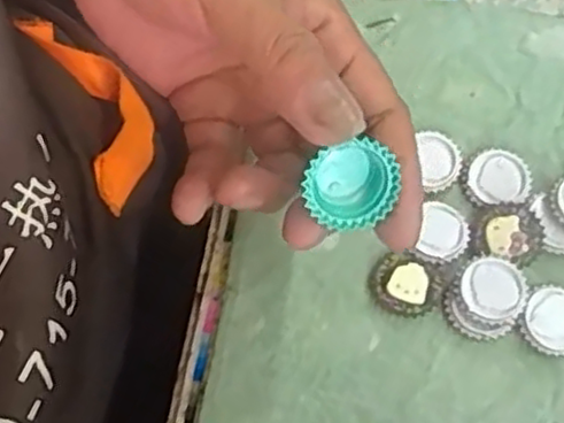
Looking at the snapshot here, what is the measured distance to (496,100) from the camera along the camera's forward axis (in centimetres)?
34.9

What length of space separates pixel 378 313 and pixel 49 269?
0.131m

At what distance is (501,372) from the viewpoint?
12.37 inches

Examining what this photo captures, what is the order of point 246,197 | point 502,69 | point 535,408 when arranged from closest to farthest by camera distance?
point 246,197 < point 535,408 < point 502,69

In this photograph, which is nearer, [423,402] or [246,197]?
[246,197]

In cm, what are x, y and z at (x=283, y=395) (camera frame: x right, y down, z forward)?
(0.0, 7.3, 31.1)

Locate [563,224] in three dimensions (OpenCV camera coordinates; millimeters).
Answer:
(114, 5, 321)

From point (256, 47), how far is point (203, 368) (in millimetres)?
141

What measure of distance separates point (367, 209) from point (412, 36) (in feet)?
0.430

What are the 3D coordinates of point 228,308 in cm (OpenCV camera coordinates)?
(-2.2, 4.0, 32.2)

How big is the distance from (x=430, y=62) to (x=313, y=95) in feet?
0.441

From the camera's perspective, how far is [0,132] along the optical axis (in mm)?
277

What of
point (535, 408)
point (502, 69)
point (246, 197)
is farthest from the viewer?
point (502, 69)

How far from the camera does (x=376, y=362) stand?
1.031ft

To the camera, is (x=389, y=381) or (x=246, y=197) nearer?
(x=246, y=197)

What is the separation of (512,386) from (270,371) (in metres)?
0.095

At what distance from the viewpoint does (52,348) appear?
0.968 feet

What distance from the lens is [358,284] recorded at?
0.325 meters

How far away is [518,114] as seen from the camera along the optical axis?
0.348 meters

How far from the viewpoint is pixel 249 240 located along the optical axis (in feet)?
1.070

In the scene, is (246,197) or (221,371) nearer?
(246,197)

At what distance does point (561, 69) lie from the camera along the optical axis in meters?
0.354

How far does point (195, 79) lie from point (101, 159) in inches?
4.20
